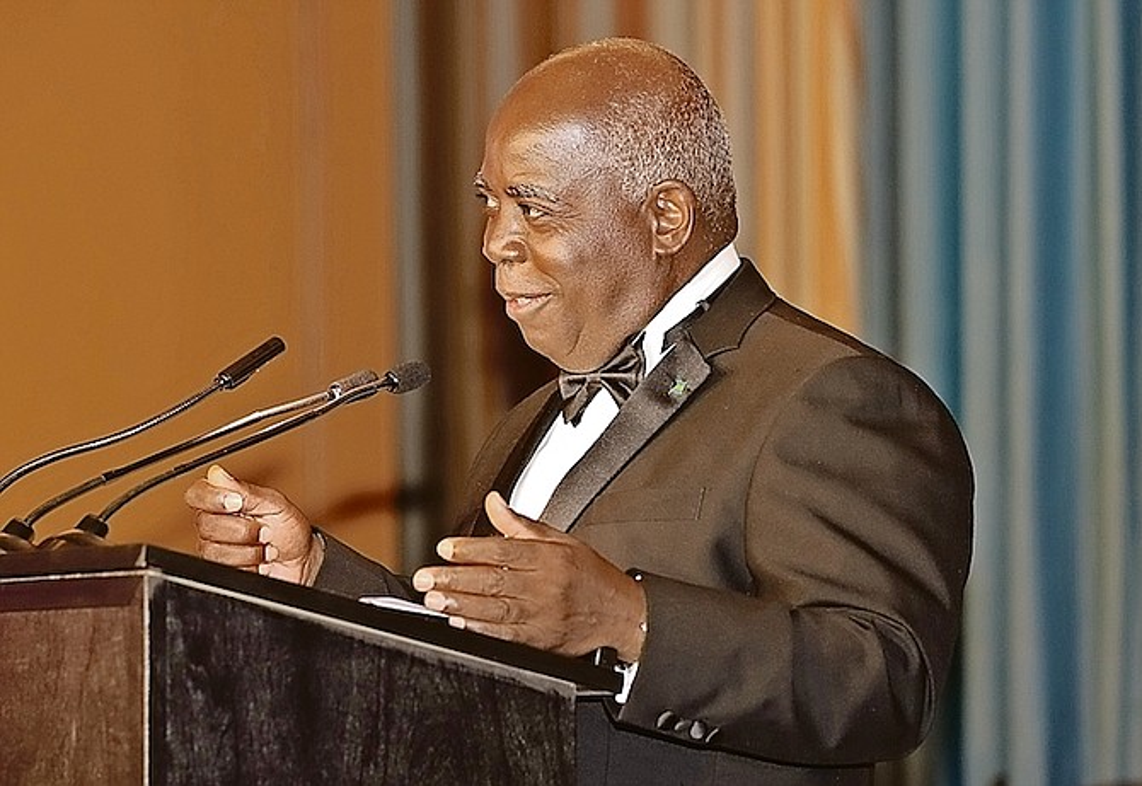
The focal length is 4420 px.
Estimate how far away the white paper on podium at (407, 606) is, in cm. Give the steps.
Edge pixels: (358, 599), (446, 615)
Real size parallel to the image plane ≈ 7.9 cm
Apparent size = sqrt((446 - 358)^2 + (615 - 599)^2) = 89 px
Distance = focal length * real size / apparent size = 4420 * 7.9 / 89 = 392.3 cm
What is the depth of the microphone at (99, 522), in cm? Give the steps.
Edge pixels: (44, 547), (426, 364)
Real size parallel to the image plane ≈ 42.4 cm
Apparent size = sqrt((426 - 44)^2 + (547 - 364)^2) = 424 px
Distance = focal length * real size / apparent size = 4420 * 42.4 / 424 = 442.0 cm
